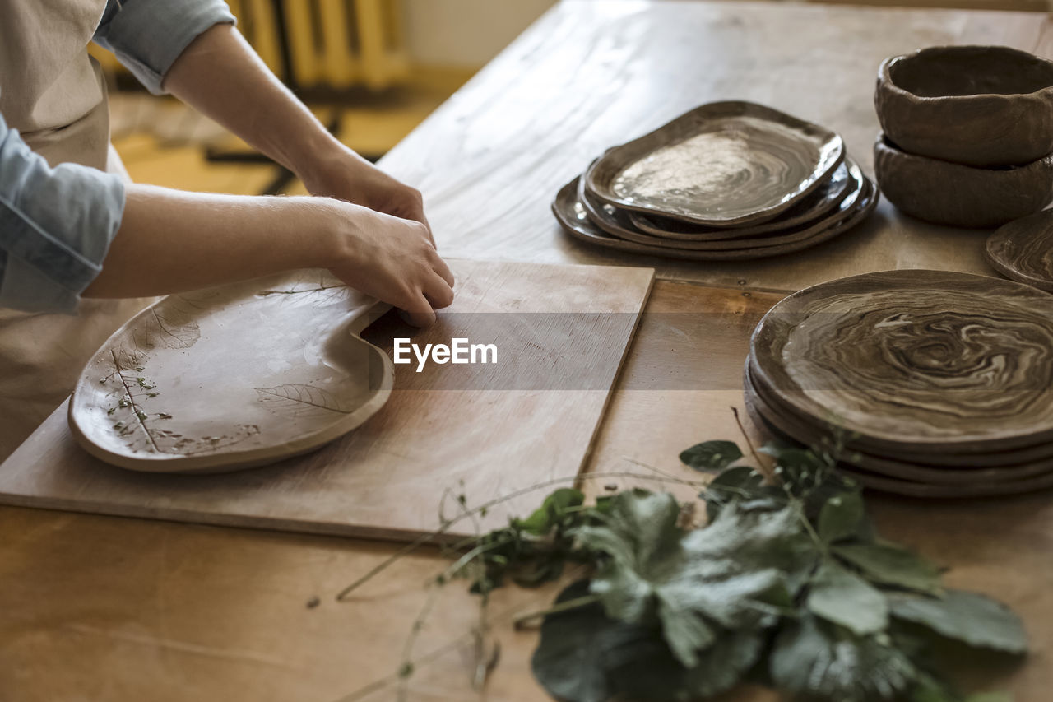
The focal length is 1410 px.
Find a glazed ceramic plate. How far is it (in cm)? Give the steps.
Location: (234, 375)
Edge pixels: (70, 416), (369, 344)
Span in the image = √((369 − 70)² + (416 − 344)²) = 308 px
Real span ≈ 23.0 cm
Distance = focal length × real span ÷ span in the image = 1410 × 23.0 ÷ 308 = 105.3 cm
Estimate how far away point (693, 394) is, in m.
1.028
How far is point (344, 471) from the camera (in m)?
0.967
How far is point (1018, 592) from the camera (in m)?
0.854
